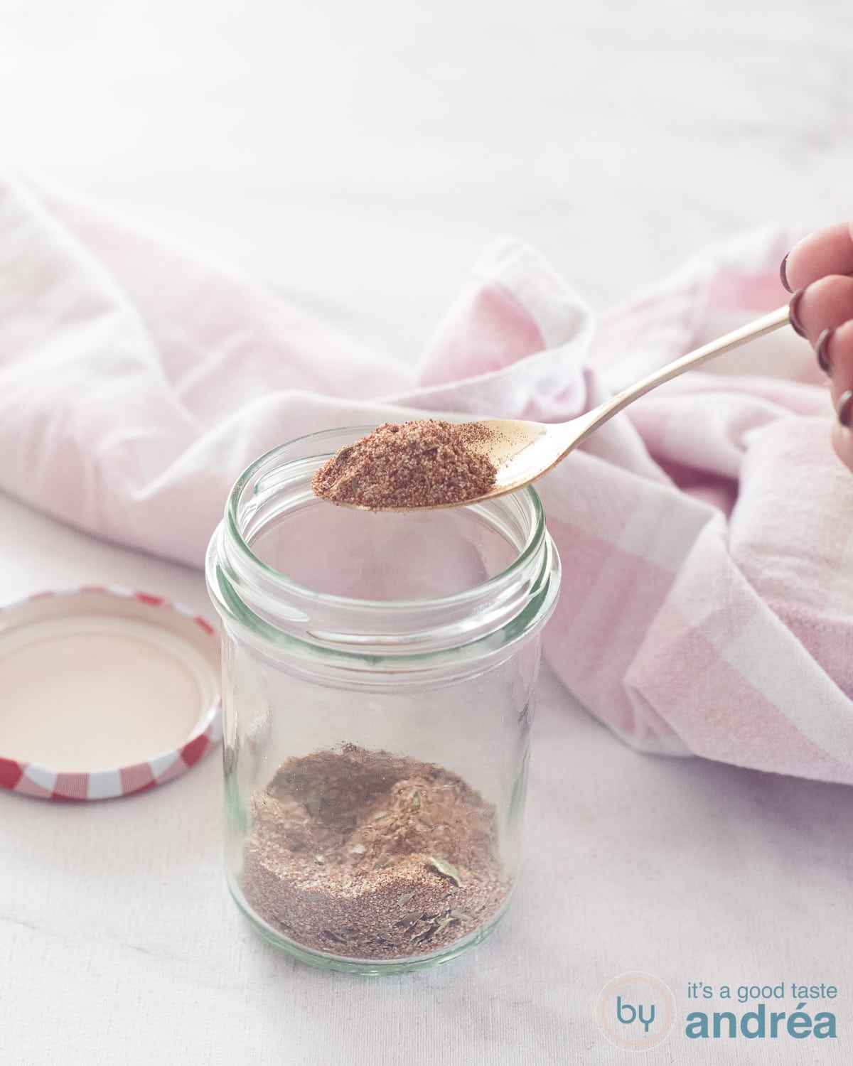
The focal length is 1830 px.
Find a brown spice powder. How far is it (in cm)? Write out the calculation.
Location: (372, 855)
Edges: (247, 840), (511, 883)
Size in the image = √((511 − 247)² + (883 − 840)²) = 267 px
Real size ≈ 6.6 cm
Distance from the camera = focal length × real size ÷ size in the image = 1830 × 6.6 ÷ 267 = 45.2 cm
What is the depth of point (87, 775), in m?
0.49
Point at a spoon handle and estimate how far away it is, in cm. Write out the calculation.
Location: (680, 368)
Edges: (569, 449), (787, 308)
Size in the image = √((787 − 569)² + (449 − 308)²) = 260 px
Real size ≈ 6.3 cm
Distance from the camera = focal length × real size ÷ size in the image = 1830 × 6.3 ÷ 260 = 44.3 cm
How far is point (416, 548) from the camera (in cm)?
49.2
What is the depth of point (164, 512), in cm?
55.5
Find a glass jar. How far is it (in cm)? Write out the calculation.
Location: (373, 712)
Edges: (369, 426), (377, 972)
Size in the image = √((377 − 369)² + (972 − 426)²) = 546 px
Real size ≈ 13.6 cm
Distance from the camera = focal length × real size ÷ size in the image = 1830 × 13.6 ÷ 546 = 45.6 cm
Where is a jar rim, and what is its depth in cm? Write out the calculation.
Location: (372, 603)
Edges: (225, 514), (526, 565)
Size in the image = √((526 − 225)² + (565 − 514)²) = 305 px
Real size ≈ 7.1 cm
Distance from the camera = focal length × real size ÷ size in the image = 1830 × 7.1 ÷ 305 = 42.6 cm
